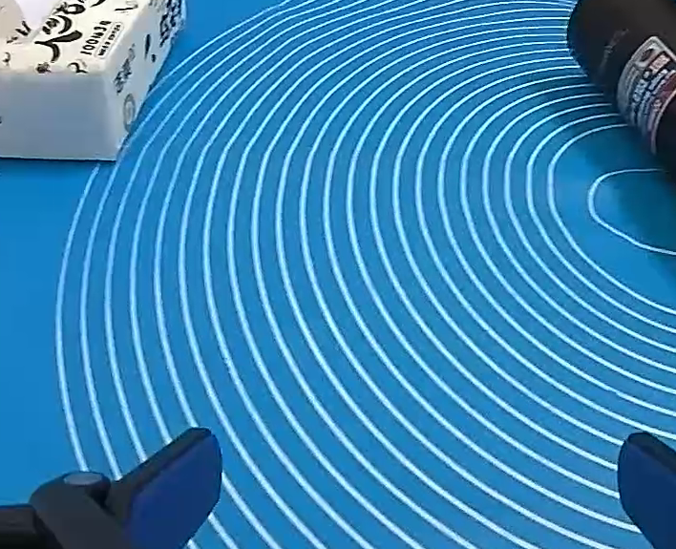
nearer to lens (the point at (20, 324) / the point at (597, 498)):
The point at (597, 498)
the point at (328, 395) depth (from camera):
0.234 m
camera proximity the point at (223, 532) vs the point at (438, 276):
The point at (223, 532)
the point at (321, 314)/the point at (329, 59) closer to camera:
The point at (321, 314)
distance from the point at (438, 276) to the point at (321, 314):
0.049 m
